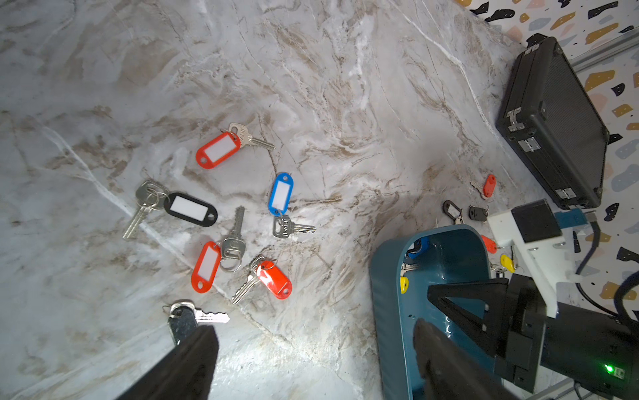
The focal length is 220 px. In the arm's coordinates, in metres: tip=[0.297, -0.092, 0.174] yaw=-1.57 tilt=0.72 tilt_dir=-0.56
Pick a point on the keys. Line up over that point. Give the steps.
Keys: pixel (210, 150)
Going straight down, the gripper lands at: (252, 276)
Error right in the image ≈ -0.048 m
Error up in the image ≈ 0.122 m
Image right, in the arm's axes = (cos(yaw), sin(yaw)) = (cos(-1.57), sin(-1.57)) = (0.001, -1.000)
Image up, in the arm's axes = (-sin(yaw), cos(yaw)) = (1.000, 0.001)
Move = error right × image right + error up × image up = -0.048 × (0.001, -1.000) + 0.122 × (1.000, 0.001) = (0.122, 0.048) m
Goal = tip + move = (0.297, -0.092) + (0.122, 0.048) = (0.419, -0.044) m
Length of the move = √(0.122² + 0.048²) = 0.131 m
Already lined up (within 0.02 m)? 0.131 ≥ 0.02, so no
